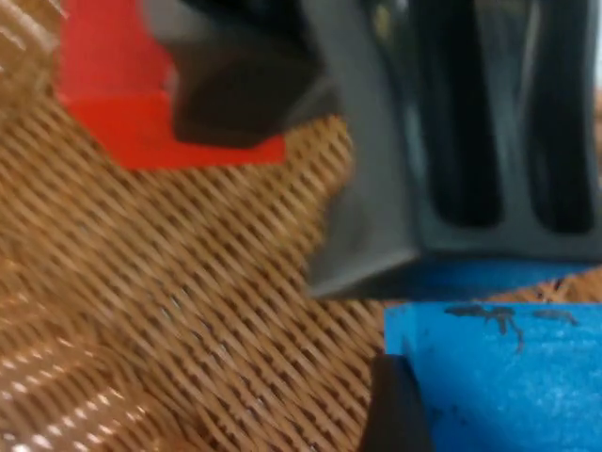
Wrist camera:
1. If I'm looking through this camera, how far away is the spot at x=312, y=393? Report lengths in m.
0.201 meters
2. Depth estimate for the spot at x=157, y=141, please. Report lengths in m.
0.131 meters
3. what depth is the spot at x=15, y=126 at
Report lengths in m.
0.232 meters
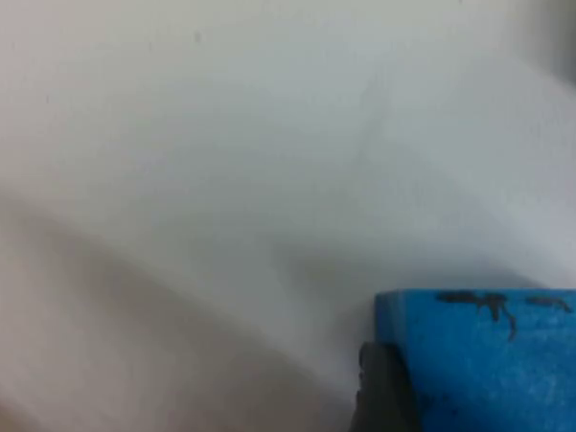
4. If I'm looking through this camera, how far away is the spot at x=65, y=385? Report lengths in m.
0.156 meters
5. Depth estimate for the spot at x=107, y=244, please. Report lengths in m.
0.158 meters
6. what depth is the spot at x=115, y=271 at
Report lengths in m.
0.157 meters
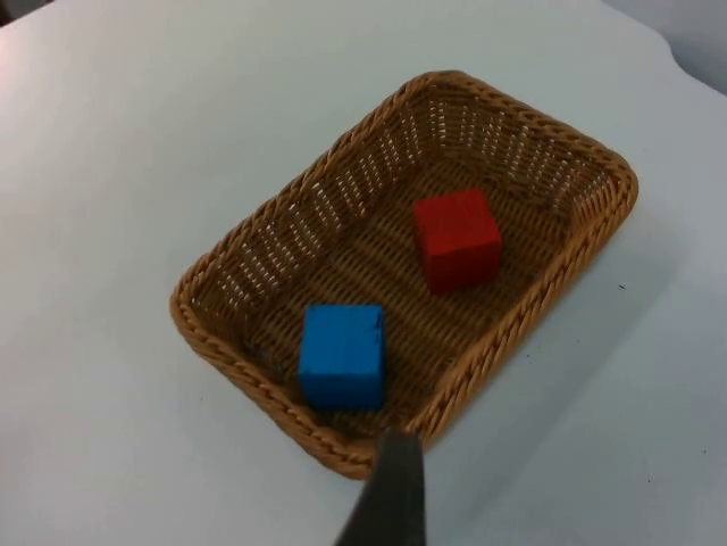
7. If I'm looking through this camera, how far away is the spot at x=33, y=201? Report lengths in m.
0.583 meters
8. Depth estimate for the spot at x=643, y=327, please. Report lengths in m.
0.481 meters
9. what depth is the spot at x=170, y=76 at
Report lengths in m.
0.657 meters
